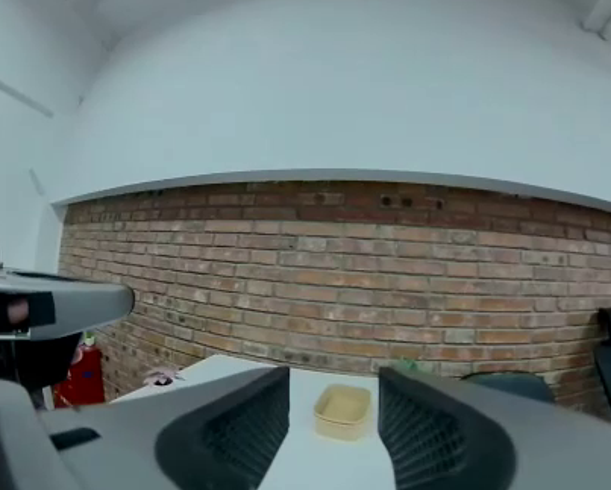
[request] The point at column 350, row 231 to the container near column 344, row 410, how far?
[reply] Just about 552mm.
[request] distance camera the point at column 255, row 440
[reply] I'd say 77mm.
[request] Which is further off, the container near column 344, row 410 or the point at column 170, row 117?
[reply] The point at column 170, row 117 is further away.
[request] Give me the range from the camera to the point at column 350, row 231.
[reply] Roughly 782mm.
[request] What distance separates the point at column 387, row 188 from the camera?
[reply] I'd estimate 770mm.
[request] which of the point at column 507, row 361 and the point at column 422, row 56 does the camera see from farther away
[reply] Farther: the point at column 422, row 56
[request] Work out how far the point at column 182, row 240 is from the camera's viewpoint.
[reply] Depth: 968mm.
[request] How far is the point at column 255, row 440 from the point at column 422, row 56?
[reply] Looks like 1110mm.
